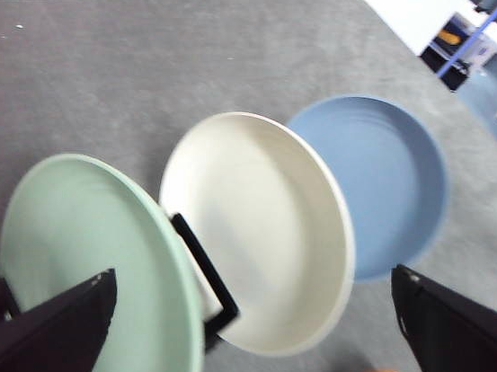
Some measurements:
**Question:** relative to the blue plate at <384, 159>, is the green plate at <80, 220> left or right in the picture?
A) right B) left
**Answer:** B

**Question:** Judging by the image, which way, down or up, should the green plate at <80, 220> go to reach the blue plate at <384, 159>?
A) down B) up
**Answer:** B

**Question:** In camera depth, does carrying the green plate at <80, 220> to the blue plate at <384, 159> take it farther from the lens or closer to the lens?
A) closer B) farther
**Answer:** B

